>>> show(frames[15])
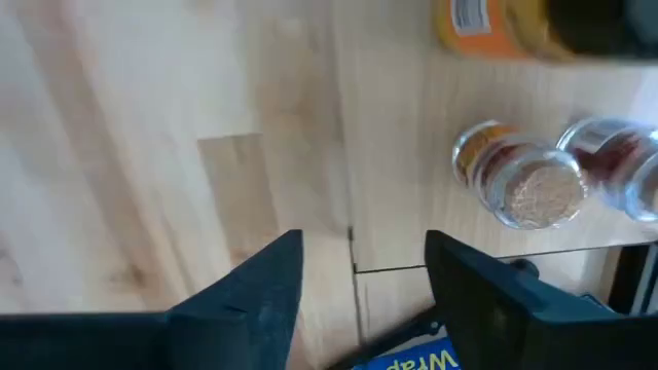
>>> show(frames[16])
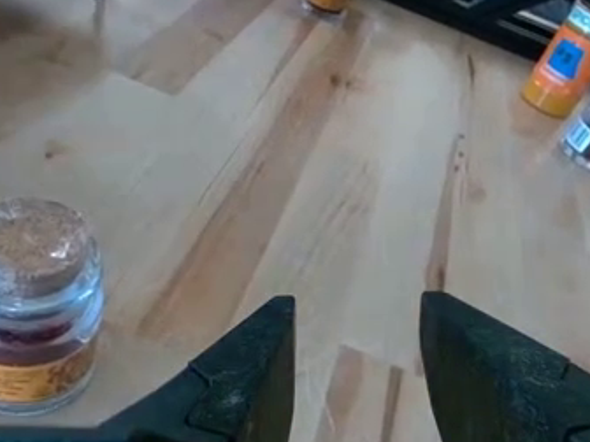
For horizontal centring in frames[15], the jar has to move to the left.
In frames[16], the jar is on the left.
